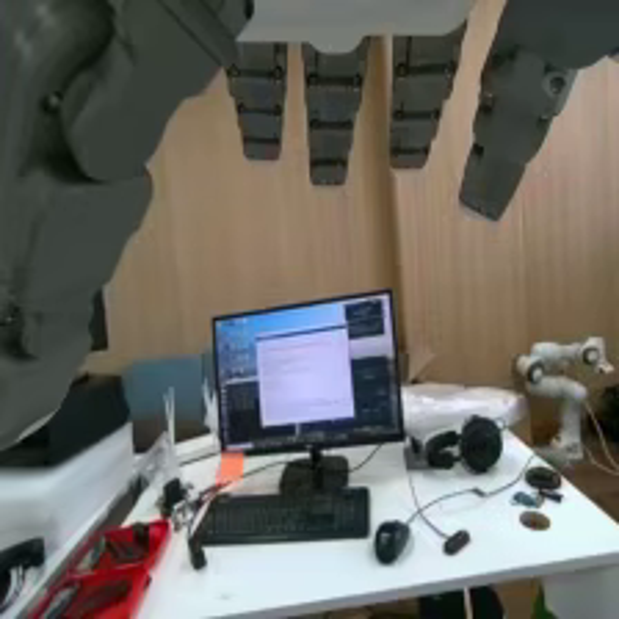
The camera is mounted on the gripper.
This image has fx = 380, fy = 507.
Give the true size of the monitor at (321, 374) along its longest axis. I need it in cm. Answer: 52.9 centimetres
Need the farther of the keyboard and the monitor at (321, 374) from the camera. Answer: the monitor
